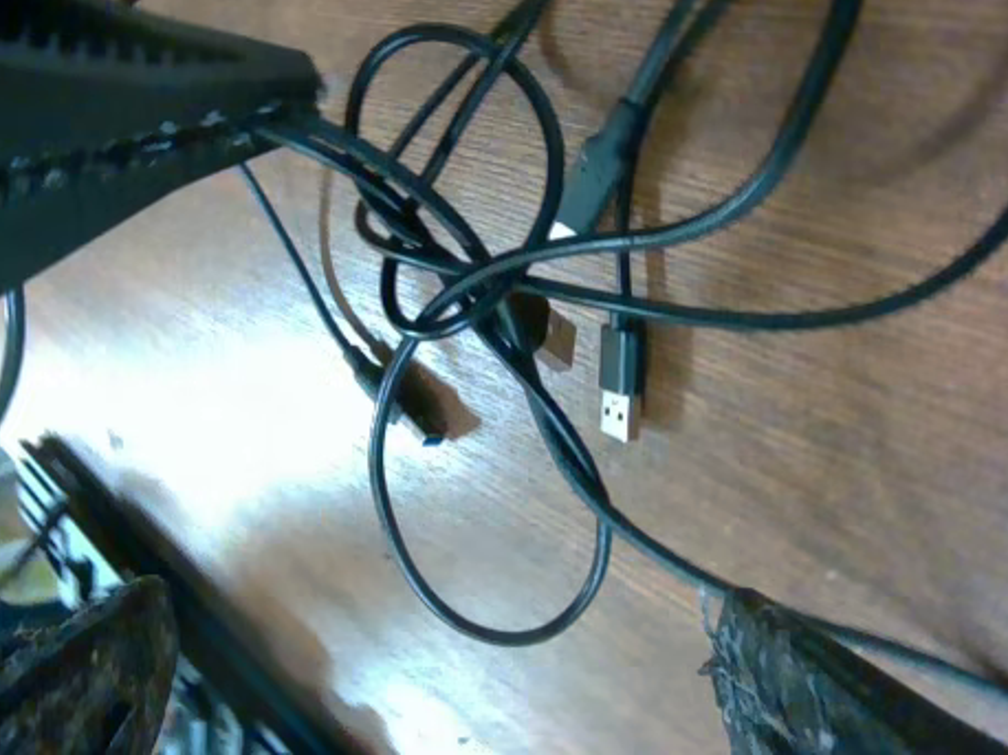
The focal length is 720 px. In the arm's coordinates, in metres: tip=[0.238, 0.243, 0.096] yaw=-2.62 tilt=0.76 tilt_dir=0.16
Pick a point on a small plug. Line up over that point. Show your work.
Small plug: at (621, 335)
Where the gripper would land: (748, 442)
Gap right in the image ≈ -0.032 m
Gap up in the image ≈ 0.023 m
Image right, in the arm's axes = (cos(yaw), sin(yaw)) = (cos(-2.62), sin(-2.62)) = (-0.867, -0.498)
Image up, in the arm's axes = (-sin(yaw), cos(yaw)) = (0.498, -0.867)
Move = gap right * image right + gap up * image up = -0.032 * (-0.867, -0.498) + 0.023 * (0.498, -0.867) = (0.039, -0.004) m
New position = tip + move = (0.238, 0.243) + (0.039, -0.004) = (0.277, 0.239) m
Length of the move = sqrt(0.039^2 + (-0.004)^2) = 0.039 m
Lined up before the move (within 0.02 m)? 0.039 >= 0.02, so no
